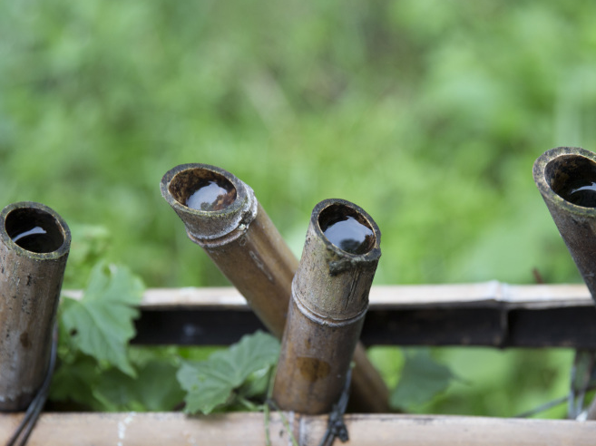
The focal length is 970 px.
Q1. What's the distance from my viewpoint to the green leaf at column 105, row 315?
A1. 58.0 cm

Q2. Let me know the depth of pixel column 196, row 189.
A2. 47.5 cm

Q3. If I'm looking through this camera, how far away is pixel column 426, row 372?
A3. 60.4 cm

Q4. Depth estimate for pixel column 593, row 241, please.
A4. 46.1 cm

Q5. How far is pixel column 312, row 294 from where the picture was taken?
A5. 46.7 cm

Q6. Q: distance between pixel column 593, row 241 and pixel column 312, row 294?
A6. 13.6 cm

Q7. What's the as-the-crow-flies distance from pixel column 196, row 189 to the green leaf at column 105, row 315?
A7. 14.4 cm

